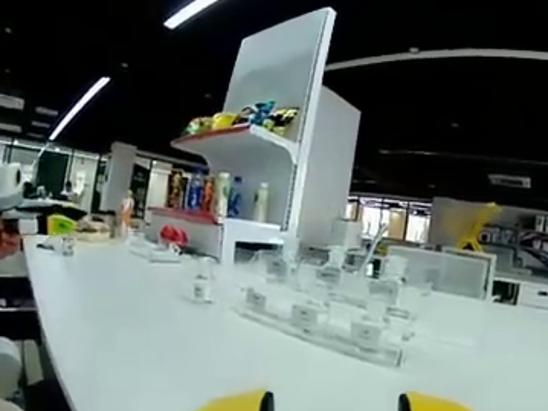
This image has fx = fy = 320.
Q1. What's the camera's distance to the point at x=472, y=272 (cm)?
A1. 106.9 centimeters.

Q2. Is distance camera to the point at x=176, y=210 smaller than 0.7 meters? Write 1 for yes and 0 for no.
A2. 0

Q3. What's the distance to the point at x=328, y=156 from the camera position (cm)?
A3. 370.0 centimeters.

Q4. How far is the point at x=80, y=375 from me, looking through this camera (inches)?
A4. 10.6 inches.

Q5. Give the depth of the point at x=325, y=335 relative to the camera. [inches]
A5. 18.6 inches.

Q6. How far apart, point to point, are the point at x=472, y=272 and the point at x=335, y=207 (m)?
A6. 2.770 meters.

